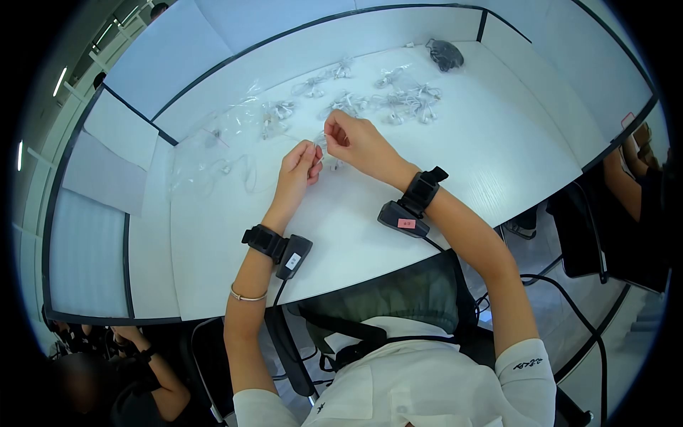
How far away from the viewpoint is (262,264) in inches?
11.79

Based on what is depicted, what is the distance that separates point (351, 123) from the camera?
10.52 inches

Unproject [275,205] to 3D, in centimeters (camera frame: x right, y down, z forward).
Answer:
(-9.7, -1.0, 29.6)

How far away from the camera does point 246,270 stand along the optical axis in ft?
0.937

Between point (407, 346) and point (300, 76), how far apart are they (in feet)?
1.937

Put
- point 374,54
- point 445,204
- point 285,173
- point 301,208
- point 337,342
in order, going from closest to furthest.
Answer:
point 445,204
point 285,173
point 301,208
point 337,342
point 374,54

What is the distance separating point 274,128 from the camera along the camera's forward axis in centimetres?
40.3

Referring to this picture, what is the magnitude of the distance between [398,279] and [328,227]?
0.191m

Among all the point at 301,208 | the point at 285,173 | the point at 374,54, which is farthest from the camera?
the point at 374,54

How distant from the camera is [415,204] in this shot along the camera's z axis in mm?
277

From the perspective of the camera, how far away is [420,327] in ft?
1.123

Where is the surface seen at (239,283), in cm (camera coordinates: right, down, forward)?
(-15.2, 10.2, 27.8)

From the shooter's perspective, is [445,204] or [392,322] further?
[392,322]

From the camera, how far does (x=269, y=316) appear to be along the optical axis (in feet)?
1.243

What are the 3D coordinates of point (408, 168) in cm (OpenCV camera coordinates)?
(8.2, -5.6, 27.3)

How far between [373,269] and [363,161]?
0.157 m

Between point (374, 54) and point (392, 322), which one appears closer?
point (392, 322)

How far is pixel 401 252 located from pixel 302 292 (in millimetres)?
161

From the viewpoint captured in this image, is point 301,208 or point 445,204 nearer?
point 445,204

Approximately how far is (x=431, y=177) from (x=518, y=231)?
0.778 metres

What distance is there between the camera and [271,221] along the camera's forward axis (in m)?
0.293

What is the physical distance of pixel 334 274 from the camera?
12.51 inches

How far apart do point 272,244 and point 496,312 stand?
1.056ft
